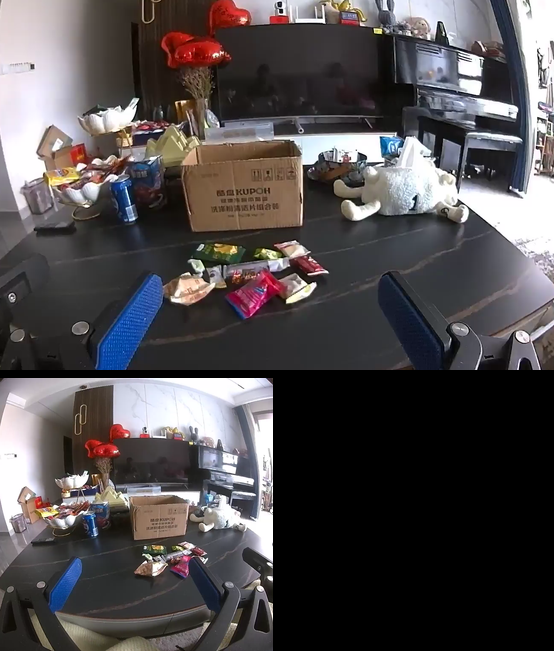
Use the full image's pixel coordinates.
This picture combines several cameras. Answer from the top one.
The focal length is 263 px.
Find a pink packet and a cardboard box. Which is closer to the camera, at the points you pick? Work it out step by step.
Pink packet: pixel (254, 292), depth ≈ 34.2 cm
Cardboard box: pixel (245, 186), depth ≈ 49.7 cm
Compare the depths: 34.2 < 49.7
Answer: pink packet
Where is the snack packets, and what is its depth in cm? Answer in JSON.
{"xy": [254, 271], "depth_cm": 39.8}
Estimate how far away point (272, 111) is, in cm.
186.4
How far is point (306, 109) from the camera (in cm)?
185.8
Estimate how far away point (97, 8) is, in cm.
216.7
